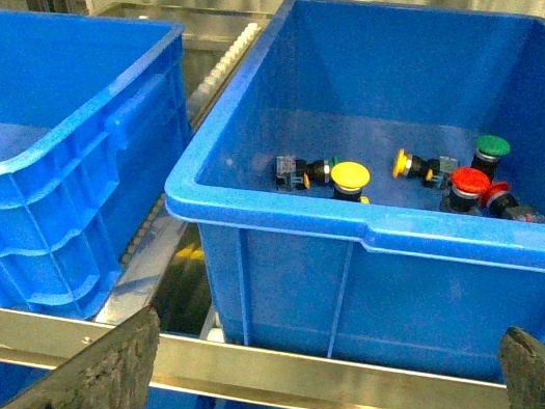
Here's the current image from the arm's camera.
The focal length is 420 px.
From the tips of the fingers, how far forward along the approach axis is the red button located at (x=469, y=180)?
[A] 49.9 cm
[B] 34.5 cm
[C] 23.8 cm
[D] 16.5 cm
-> B
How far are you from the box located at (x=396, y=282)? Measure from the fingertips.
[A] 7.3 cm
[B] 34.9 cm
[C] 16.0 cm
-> C
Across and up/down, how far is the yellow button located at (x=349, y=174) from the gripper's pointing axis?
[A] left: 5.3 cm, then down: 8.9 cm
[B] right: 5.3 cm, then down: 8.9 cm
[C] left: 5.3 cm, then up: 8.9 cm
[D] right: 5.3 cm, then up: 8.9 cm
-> B
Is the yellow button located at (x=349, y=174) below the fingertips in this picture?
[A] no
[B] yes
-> A
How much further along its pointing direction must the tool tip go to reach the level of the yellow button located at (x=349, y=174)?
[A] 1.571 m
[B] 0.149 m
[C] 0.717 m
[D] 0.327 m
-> D
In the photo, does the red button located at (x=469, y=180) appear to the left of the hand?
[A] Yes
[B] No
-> B
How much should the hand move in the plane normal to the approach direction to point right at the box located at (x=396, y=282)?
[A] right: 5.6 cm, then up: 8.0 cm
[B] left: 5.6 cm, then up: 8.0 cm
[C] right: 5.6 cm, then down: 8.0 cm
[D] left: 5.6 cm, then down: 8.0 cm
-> C
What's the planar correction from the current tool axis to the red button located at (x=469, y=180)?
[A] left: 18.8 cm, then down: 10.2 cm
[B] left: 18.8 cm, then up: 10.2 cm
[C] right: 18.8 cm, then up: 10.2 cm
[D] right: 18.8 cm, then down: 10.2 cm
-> D
